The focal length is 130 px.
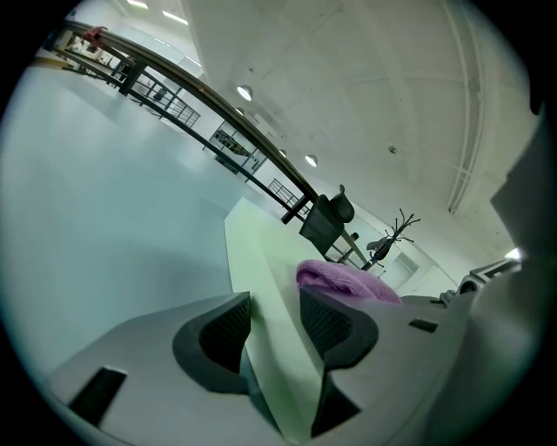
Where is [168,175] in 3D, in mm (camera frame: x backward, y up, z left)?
(-195, 87, 205)

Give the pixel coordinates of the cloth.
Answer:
(345, 281)

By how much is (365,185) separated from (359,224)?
1389 mm

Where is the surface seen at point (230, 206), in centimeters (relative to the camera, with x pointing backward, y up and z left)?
(-30.5, 3.6, 11.6)

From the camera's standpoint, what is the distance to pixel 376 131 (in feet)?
7.574

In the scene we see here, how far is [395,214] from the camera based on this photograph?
10.062ft

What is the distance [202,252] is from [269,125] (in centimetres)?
678.9

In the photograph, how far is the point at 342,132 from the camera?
3150 mm

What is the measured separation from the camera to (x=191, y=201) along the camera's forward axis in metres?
0.199

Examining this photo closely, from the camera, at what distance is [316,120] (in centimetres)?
340.0

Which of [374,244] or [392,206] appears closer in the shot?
[374,244]

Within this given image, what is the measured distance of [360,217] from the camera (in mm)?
4345

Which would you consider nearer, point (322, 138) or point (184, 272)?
point (184, 272)

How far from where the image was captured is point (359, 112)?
2238mm

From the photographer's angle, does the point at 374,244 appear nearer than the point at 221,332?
No

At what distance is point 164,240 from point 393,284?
5.439 metres

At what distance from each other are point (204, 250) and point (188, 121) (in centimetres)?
682.9

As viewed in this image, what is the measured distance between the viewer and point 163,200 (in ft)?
0.481
